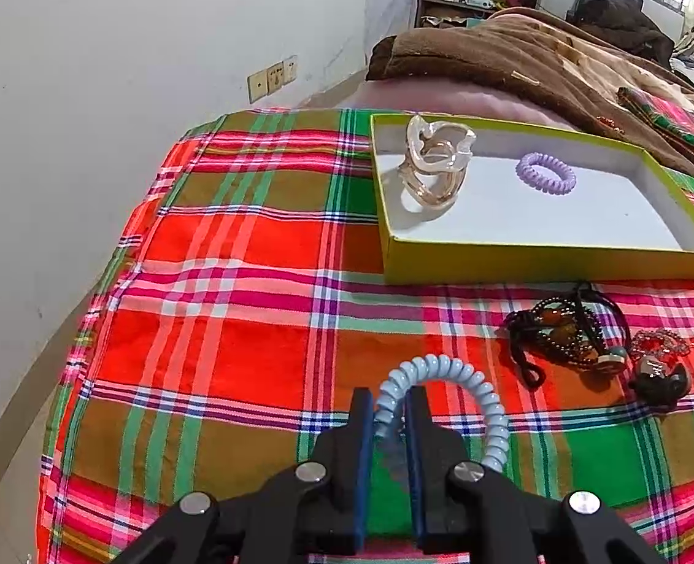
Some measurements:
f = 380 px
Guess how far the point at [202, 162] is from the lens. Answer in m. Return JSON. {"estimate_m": 0.288}
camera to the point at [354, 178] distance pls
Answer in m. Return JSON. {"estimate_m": 0.270}
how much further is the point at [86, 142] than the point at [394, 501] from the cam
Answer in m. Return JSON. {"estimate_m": 0.485}
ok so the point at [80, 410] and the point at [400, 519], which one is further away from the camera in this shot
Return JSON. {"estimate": "point at [80, 410]"}
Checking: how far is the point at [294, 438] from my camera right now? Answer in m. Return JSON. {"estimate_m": 0.149}
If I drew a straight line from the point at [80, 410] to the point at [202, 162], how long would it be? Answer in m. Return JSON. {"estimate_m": 0.212}
